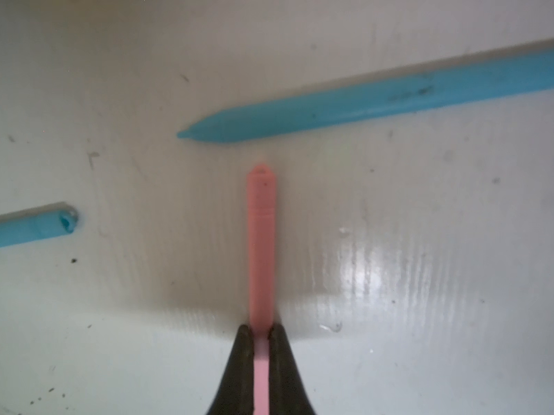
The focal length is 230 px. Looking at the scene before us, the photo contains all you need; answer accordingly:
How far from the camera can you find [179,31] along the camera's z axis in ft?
0.21

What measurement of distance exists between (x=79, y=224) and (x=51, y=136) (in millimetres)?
30

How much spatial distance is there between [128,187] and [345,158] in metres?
0.07

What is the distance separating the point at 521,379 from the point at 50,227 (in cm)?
19.2

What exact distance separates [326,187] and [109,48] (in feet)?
0.25

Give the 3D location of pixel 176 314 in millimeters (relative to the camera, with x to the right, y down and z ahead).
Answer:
(-43, 42, 96)

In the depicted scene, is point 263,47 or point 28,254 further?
point 28,254

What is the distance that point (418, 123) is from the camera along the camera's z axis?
6.9 centimetres

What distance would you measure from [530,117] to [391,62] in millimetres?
41

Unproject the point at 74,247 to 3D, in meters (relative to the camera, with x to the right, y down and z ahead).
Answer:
(-0.080, 0.015, 0.086)

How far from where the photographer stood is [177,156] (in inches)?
2.93

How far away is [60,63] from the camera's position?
0.07 m

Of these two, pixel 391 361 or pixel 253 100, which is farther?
pixel 391 361

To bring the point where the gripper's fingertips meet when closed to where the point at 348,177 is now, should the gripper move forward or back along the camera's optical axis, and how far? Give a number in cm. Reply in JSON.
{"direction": "back", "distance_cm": 2.0}

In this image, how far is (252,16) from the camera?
0.203 feet

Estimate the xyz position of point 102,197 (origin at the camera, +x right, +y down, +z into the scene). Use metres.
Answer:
(-0.063, -0.003, 0.079)

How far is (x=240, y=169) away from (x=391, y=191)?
4.9 cm

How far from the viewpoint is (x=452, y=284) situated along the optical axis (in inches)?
3.41

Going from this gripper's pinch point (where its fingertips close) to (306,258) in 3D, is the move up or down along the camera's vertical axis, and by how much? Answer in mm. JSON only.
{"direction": "up", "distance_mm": 33}

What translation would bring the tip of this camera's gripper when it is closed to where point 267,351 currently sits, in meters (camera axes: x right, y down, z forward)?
(0.002, 0.007, 0.003)

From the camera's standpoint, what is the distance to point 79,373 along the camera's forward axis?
0.358 ft

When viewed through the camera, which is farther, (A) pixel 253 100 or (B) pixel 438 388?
(B) pixel 438 388

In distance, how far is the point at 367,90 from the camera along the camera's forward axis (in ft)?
0.21

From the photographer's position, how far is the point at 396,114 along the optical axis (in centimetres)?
6.6

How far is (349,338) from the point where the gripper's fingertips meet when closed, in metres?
0.04
